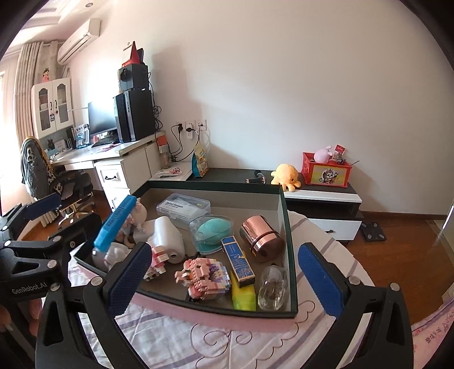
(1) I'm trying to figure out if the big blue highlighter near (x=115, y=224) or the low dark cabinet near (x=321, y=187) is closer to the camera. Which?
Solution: the big blue highlighter
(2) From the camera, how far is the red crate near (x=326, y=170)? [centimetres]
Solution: 100 centimetres
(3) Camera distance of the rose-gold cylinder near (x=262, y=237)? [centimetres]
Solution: 21 centimetres
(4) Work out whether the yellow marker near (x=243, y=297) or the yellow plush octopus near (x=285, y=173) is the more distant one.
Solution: the yellow plush octopus
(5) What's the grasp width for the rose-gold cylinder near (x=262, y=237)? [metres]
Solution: 0.04 metres
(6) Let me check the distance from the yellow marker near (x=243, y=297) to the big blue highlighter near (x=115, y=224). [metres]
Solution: 0.19 metres
